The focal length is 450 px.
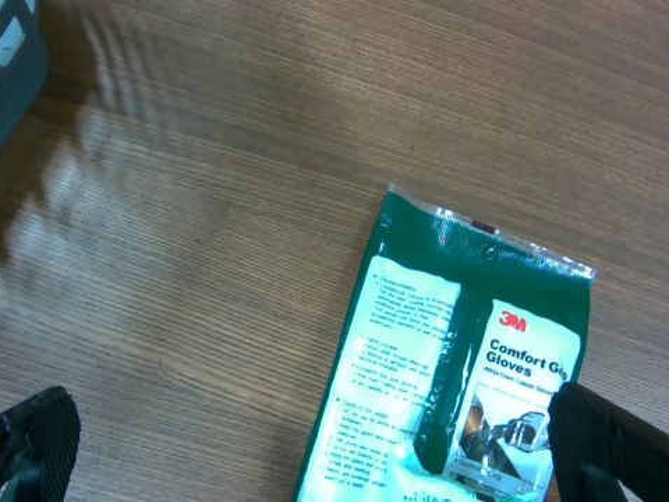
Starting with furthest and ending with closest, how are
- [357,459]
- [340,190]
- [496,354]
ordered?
[340,190]
[496,354]
[357,459]

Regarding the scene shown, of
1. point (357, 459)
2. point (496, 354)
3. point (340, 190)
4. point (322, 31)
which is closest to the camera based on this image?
point (357, 459)

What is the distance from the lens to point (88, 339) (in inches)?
8.91

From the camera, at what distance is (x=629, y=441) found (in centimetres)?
7.0

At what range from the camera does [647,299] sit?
0.29m

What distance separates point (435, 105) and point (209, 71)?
0.14m

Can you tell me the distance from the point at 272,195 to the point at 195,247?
0.171 feet

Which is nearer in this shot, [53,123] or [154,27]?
[53,123]

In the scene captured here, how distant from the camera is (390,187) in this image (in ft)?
0.90

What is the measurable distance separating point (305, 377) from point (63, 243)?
14.8cm

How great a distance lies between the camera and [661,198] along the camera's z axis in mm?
306

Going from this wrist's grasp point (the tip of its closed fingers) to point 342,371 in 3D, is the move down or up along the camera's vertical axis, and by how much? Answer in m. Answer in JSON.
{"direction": "down", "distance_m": 0.027}

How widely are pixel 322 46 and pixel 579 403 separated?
0.868 ft

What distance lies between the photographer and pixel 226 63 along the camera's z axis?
0.27 meters

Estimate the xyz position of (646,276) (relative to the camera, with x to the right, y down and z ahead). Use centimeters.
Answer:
(19.6, 1.6, 29.1)

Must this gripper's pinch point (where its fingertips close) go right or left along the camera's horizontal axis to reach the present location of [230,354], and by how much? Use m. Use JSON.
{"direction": "left", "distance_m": 0.050}

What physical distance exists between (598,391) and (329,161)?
208mm

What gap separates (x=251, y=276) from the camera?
0.25 metres

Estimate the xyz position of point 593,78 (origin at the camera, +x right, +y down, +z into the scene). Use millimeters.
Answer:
(179, -119, 319)

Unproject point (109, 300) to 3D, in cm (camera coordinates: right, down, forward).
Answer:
(-11.9, 2.6, 23.2)

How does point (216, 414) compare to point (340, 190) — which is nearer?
point (216, 414)

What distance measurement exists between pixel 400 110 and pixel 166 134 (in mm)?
143

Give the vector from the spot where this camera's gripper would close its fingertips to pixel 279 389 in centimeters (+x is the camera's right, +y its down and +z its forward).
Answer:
(-2.4, 3.9, 14.2)

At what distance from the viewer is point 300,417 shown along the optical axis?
0.775ft

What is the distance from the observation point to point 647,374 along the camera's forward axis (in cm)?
27.6

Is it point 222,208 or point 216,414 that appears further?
point 222,208

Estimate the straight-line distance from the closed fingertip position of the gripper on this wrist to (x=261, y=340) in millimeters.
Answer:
151
